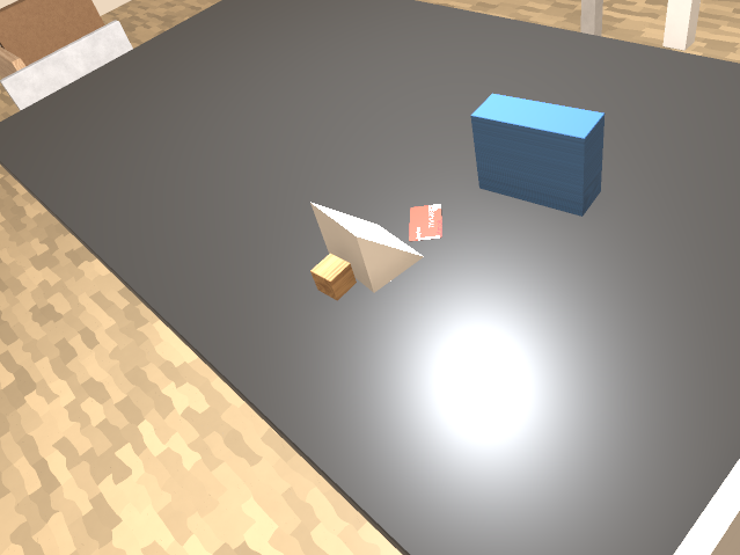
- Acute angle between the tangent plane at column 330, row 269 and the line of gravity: 90°
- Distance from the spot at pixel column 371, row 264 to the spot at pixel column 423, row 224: 16.4 centimeters
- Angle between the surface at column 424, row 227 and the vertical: 90°
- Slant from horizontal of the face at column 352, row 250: 90°
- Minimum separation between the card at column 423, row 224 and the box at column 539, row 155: 7.3 centimeters
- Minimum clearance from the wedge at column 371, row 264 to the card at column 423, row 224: 0.8 centimeters
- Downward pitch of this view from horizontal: 44°
